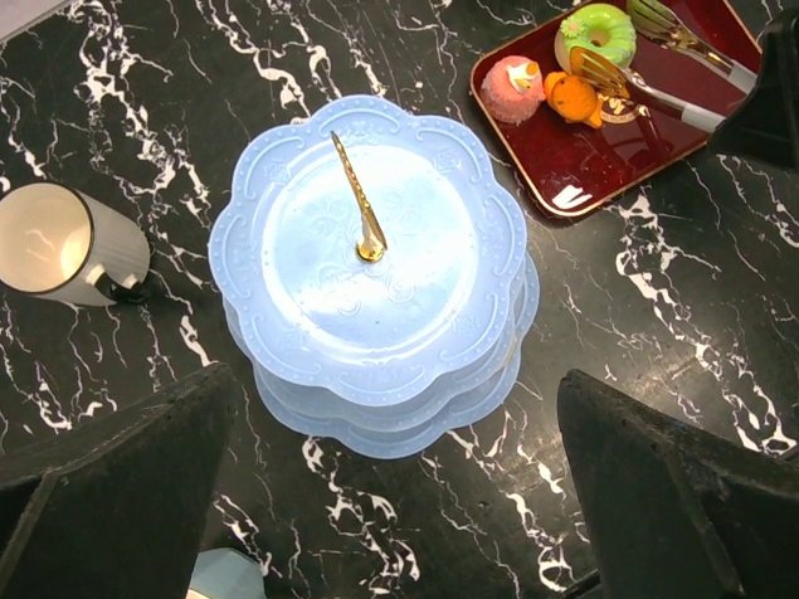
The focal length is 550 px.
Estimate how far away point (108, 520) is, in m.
0.085
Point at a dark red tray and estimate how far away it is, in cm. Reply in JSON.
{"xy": [574, 156], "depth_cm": 48.9}
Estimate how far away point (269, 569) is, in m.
0.463
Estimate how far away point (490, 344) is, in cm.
26.4
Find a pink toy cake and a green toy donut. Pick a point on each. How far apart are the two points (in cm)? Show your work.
Pink toy cake: pixel (511, 91), depth ≈ 46.9 cm
Green toy donut: pixel (595, 30), depth ≈ 47.1 cm
Difference in the image plane ≈ 9.3 cm
Depth difference = 47.1 - 46.9 = 0.2 cm
Distance = √(difference in the image plane² + depth difference²) = √(9.3² + 0.2²) = 9.3 cm
